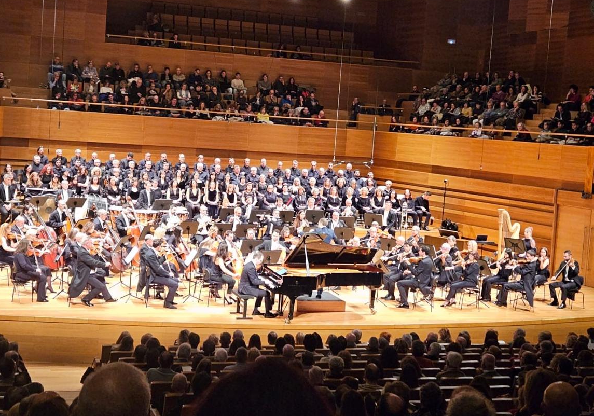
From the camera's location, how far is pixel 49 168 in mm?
15884

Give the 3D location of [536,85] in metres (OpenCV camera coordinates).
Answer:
(6.95, -3.54, 20.93)

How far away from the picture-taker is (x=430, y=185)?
2019 centimetres

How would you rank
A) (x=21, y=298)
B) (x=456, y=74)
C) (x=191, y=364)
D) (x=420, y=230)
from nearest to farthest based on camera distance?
(x=191, y=364) < (x=21, y=298) < (x=420, y=230) < (x=456, y=74)

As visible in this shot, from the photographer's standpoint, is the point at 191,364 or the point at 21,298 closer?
the point at 191,364

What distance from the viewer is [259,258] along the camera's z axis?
11.2m

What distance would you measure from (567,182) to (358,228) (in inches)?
192

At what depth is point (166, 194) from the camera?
16.3 meters

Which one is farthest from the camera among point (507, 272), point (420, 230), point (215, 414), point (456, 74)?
point (456, 74)

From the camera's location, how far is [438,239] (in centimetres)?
1732

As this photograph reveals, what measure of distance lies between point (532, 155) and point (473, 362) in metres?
10.4

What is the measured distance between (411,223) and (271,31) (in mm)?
9861

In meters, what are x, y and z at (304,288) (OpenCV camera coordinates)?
(0.11, 1.21, 10.77)

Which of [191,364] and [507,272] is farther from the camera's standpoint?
[507,272]

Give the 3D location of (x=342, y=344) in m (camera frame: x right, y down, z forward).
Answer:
(0.49, 1.49, 7.85)

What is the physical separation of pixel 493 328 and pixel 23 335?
7.14 metres

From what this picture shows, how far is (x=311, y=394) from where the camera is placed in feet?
4.07

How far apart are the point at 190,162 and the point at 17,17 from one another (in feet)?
22.7

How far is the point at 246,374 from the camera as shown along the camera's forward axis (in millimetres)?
1240

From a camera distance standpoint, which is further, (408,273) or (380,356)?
(408,273)

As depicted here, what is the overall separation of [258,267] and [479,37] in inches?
627

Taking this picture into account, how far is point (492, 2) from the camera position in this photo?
2368cm

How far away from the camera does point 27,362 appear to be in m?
9.90
